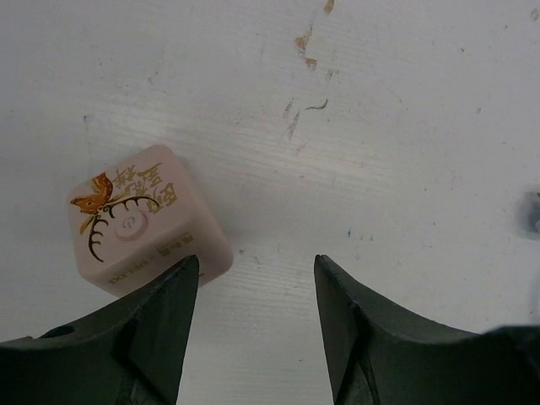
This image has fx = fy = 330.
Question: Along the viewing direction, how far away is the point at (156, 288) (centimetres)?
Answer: The depth is 10.2 cm.

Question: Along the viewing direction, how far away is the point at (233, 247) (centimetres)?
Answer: The depth is 21.8 cm.

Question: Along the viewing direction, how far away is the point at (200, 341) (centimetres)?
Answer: The depth is 22.2 cm.

